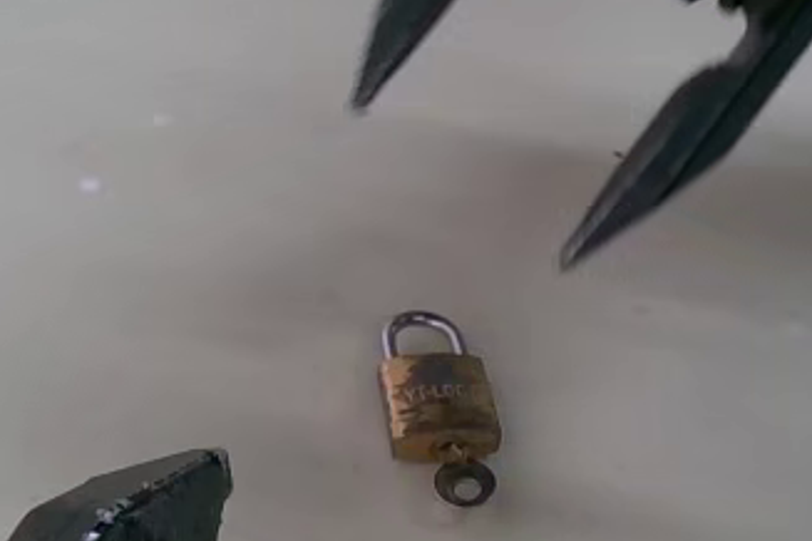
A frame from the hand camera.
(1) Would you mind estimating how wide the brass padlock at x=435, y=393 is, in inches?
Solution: about 0.8in
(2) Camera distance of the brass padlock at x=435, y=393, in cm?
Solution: about 20.0cm
